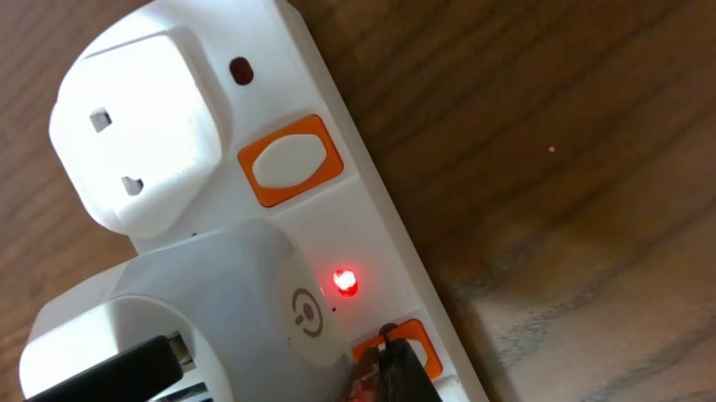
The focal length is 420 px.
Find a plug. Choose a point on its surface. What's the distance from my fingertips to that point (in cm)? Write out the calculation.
Where the fingertips would meet: at (366, 381), depth: about 9.5 cm
Plug: at (133, 128), depth: about 10.1 cm
Ahead = object depth - fingertip depth = 10.1 - 9.5 = 0.6 cm
Right of the fingertips: about -5.7 cm
Down from the fingertips: about -5.9 cm
Straight-line distance = sqrt(ahead^2 + right^2 + down^2) = sqrt(0.6^2 + (-5.7)^2 + (-5.9)^2) = 8.2 cm
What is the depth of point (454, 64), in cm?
10.5
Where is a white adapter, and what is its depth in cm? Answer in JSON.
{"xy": [222, 293], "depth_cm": 7.1}
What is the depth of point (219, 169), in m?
0.097
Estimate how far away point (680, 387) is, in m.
0.103
